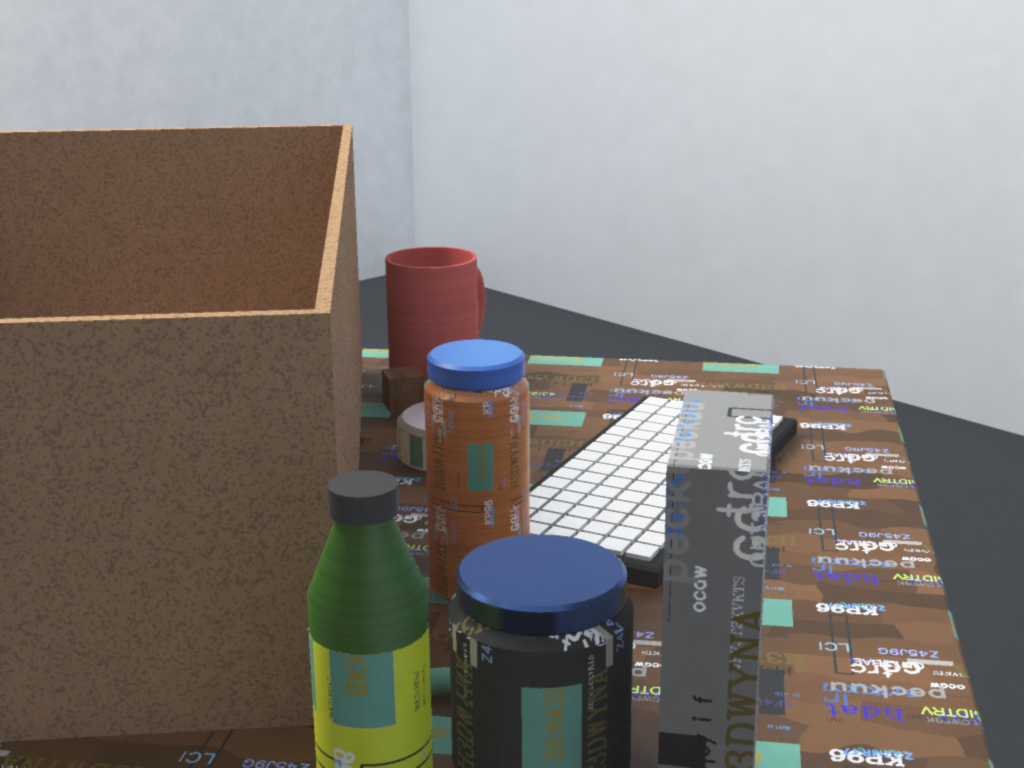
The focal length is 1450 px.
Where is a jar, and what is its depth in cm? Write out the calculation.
Pixel: (541, 656)
Opposite edges: (450, 651), (632, 651)
Size in pixels = 632 - 450 = 182 px
Physical size ≈ 8.4 cm
Depth = focal length · physical size / size in pixels = 1450 · 8.4 / 182 = 66.9 cm
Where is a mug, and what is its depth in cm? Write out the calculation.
Pixel: (431, 302)
Opposite edges: (387, 316), (483, 313)
Size in pixels = √((483 - 387)² + (316 - 313)²) = 96 px
Physical size ≈ 8.2 cm
Depth = focal length · physical size / size in pixels = 1450 · 8.2 / 96 = 123.9 cm
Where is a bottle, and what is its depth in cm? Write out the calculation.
Pixel: (369, 634)
Opposite edges: (309, 622), (427, 618)
Size in pixels = √((427 - 309)² + (622 - 618)²) = 118 px
Physical size ≈ 5.1 cm
Depth = focal length · physical size / size in pixels = 1450 · 5.1 / 118 = 62.7 cm
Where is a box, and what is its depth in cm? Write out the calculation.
Pixel: (714, 579)
Opposite edges: (663, 578), (763, 583)
Size in pixels = √((763 - 663)² + (583 - 578)²) = 100 px
Physical size ≈ 4.0 cm
Depth = focal length · physical size / size in pixels = 1450 · 4.0 / 100 = 58.0 cm
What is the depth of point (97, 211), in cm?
124.5
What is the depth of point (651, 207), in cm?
446.1
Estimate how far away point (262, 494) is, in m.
0.71
